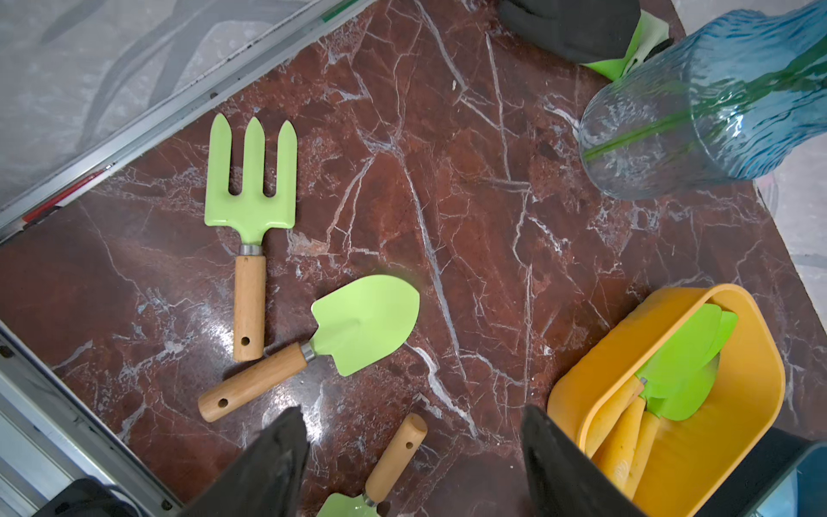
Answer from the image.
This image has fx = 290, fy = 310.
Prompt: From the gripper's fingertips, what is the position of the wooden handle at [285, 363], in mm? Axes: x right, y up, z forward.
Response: -107, -33, 149

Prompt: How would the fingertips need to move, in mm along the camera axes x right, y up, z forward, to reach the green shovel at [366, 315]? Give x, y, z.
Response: -44, -1, 181

